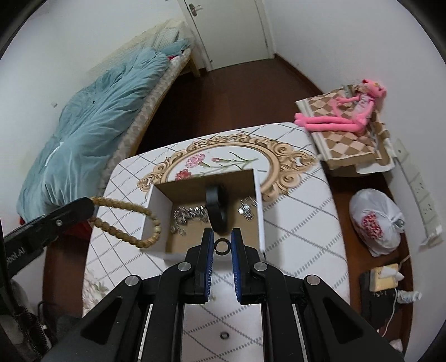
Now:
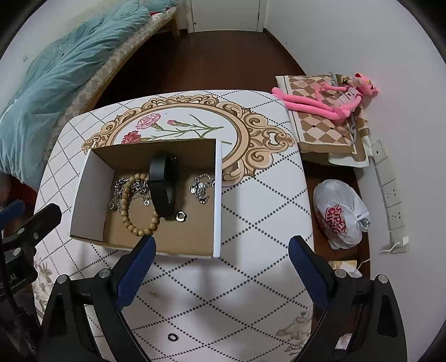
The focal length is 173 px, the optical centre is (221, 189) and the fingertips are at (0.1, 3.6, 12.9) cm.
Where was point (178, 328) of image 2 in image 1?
[229, 326]
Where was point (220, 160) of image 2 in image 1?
[258, 185]
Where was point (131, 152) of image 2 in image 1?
[187, 185]
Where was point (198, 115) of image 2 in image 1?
[236, 151]
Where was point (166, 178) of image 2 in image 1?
[220, 202]
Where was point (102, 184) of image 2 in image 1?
[164, 213]
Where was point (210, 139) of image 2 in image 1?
[249, 170]
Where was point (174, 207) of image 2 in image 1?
[226, 225]
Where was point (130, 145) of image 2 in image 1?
[187, 180]
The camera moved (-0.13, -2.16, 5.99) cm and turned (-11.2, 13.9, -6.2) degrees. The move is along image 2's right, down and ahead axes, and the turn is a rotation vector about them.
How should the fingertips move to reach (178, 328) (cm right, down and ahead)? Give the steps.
In image 1: (229, 326)
Lens distortion: too large to triangulate
Estimated depth ≈ 16.3 cm
Right of the camera ≈ -5.7 cm
Down from the camera ≈ 18.0 cm
Offset = (right, down, depth) - fingertips = (-5.7, 18.0, 16.3) - (0.1, 3.6, 12.9) = (-5.8, 14.4, 3.4) cm
Would the fingertips close on that exact spot? no
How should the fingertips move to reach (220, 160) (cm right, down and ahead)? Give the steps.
In image 1: (258, 185)
Lens distortion: small
Corrected for the turn = (258, 185) rotated by (11.2, -13.9, 6.2) degrees = (218, 153)
Shift in y = 153 - 160 = -7 px, too small to triangulate
Estimated depth ≈ 16.5 cm
Right of the camera = (x - centre x) × depth / focal length = (220 - 221) × 16.5 / 173 = -0.1 cm
Down from the camera = (y - centre y) × depth / focal length = (160 - 189) × 16.5 / 173 = -2.8 cm
Offset = (right, down, depth) - fingertips = (-0.1, -2.8, 16.5) - (0.1, 3.6, 12.9) = (-0.2, -6.4, 3.6) cm
Would the fingertips close on that exact spot? no
